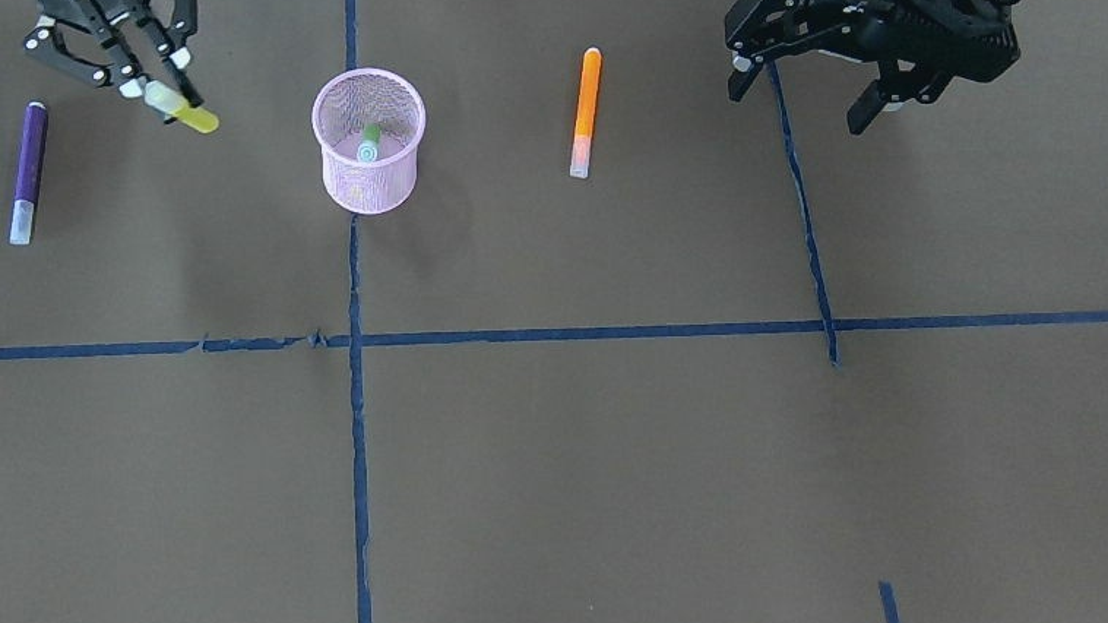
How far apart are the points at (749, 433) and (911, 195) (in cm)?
28.3
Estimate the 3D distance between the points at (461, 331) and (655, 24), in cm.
36.7
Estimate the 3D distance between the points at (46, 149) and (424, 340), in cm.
37.3
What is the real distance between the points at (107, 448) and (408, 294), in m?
0.269
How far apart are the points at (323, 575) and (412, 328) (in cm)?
20.6
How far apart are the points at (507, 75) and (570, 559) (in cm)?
43.3
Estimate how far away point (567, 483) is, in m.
0.792
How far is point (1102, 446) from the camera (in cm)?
82.2
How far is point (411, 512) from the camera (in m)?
0.781
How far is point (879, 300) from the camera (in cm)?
87.1
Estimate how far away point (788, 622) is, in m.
0.756
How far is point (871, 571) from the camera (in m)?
0.777
